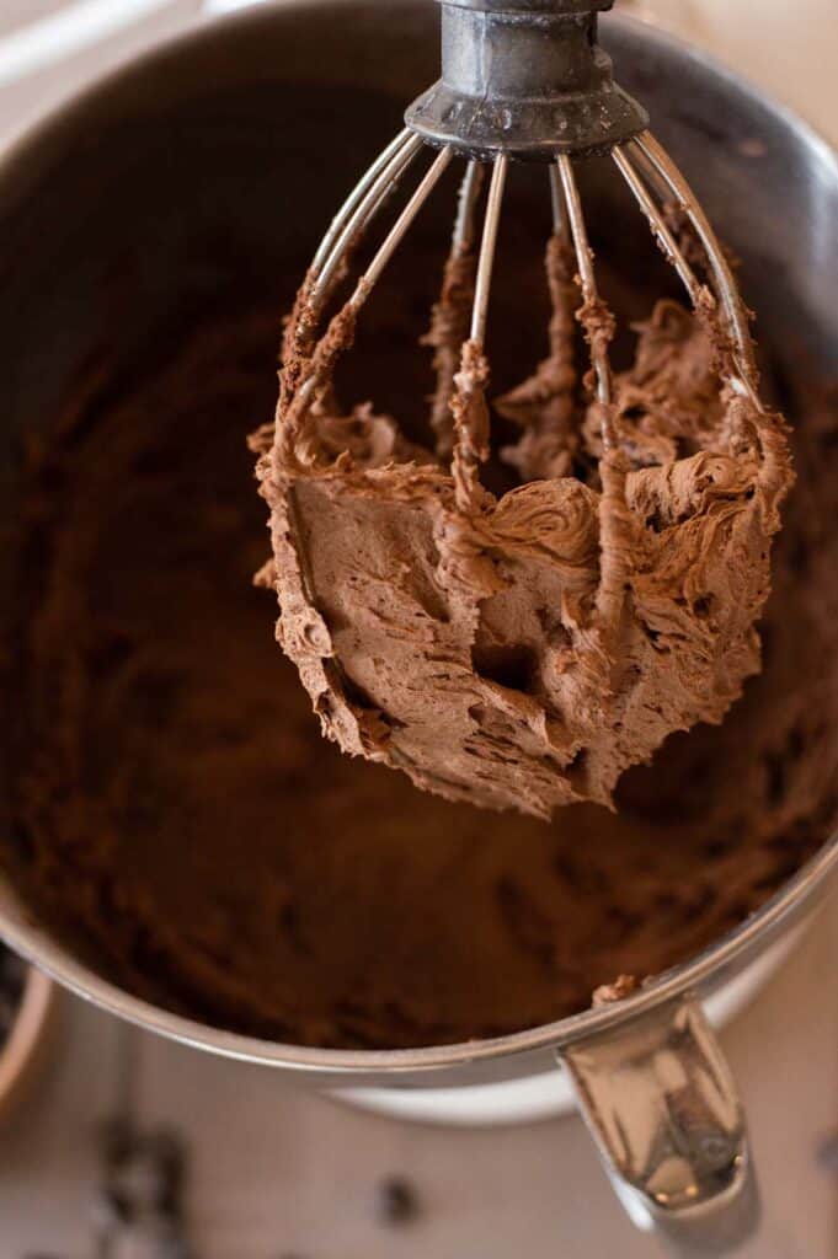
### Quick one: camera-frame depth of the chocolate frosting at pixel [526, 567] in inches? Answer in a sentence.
It's roughly 15.9 in from the lens.

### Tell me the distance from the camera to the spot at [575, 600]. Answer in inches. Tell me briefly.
Looks like 15.9 in.

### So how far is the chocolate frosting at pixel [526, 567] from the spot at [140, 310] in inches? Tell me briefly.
About 6.6 in apart.

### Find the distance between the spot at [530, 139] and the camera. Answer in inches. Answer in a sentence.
I'd say 14.6 in.

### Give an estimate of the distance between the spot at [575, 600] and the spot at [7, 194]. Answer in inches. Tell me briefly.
Just about 6.7 in.

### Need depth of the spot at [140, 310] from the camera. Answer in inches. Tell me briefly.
Close to 20.8 in.

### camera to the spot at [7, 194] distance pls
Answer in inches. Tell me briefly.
Roughly 18.7 in from the viewpoint.

